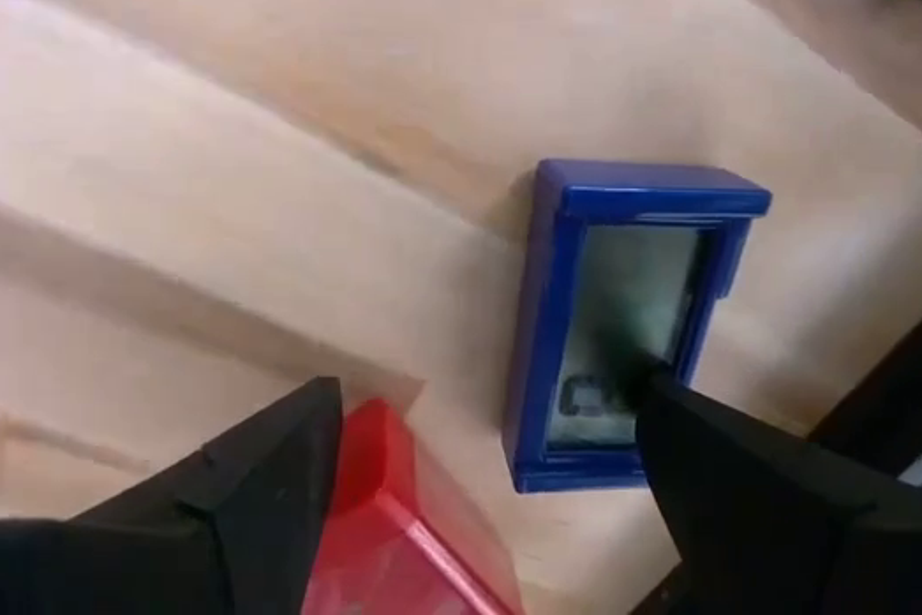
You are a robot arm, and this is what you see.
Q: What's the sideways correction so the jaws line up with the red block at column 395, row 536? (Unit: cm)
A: Left 1.9 cm
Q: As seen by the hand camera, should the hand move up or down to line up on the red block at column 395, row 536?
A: Down
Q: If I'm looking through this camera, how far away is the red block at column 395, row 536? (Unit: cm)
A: Approx. 10.1 cm
